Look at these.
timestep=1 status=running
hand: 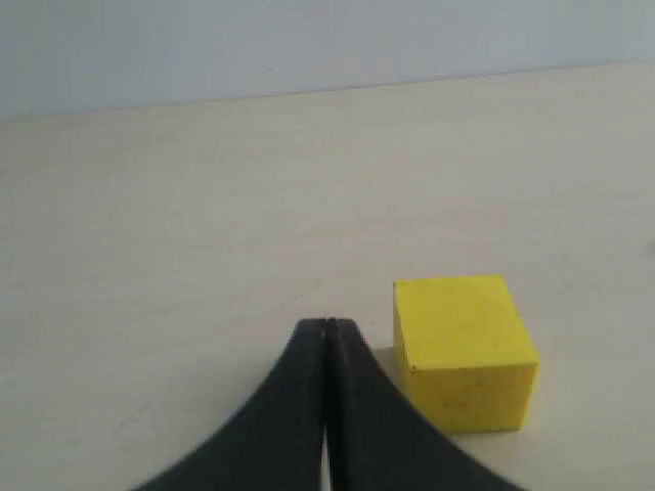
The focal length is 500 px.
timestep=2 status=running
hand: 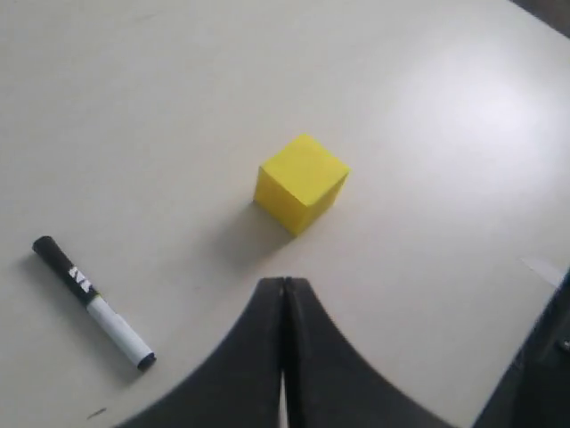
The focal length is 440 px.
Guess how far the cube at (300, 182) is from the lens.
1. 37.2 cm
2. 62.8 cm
1. 37.2 cm

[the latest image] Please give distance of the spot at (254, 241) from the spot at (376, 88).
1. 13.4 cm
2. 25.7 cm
2. 25.7 cm

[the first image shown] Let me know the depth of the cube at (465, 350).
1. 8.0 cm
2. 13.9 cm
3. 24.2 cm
3. 24.2 cm

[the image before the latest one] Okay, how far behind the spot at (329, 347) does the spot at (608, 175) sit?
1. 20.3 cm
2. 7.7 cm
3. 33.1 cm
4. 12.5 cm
3. 33.1 cm

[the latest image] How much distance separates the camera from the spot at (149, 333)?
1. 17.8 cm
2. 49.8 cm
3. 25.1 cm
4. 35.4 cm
4. 35.4 cm

